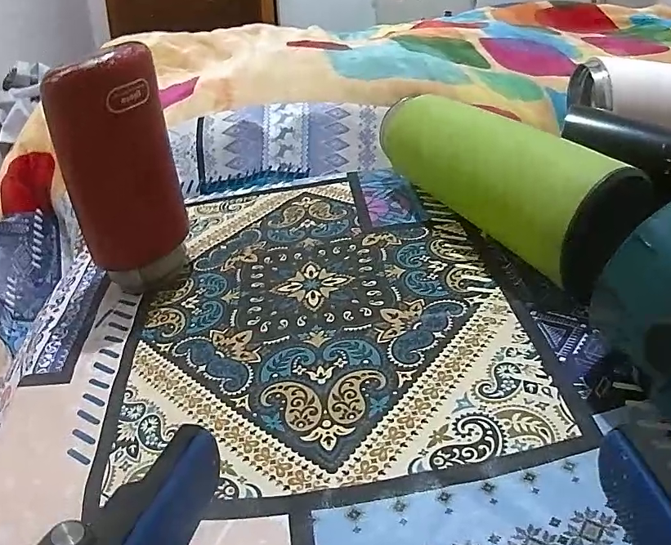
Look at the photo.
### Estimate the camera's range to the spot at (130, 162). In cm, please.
It's 22.0 centimeters away.

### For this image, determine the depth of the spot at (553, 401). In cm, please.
Roughly 16.7 centimeters from the viewpoint.

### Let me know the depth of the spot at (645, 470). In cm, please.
Roughly 7.9 centimeters from the viewpoint.

